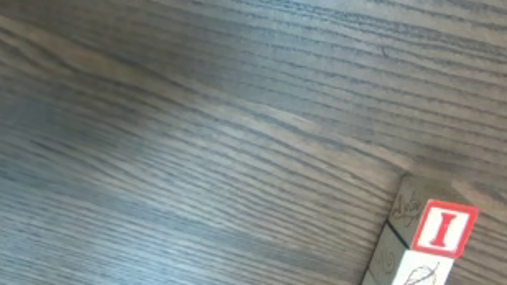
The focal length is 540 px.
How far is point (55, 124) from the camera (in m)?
0.27
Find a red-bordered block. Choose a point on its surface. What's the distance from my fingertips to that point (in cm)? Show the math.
Where the fingertips would meet: pixel (237, 279), depth ≈ 9.5 cm
Red-bordered block: pixel (446, 221), depth ≈ 27.5 cm
Forward = object depth − fingertip depth = 27.5 − 9.5 = 18.0 cm
Right of the fingertips ≈ 10.6 cm
Down from the fingertips ≈ 3.4 cm
Distance = √(forward² + right² + down²) = √(18.0² + 10.6² + 3.4²) = 21.2 cm
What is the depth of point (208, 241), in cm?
29.4
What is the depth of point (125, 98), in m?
0.27
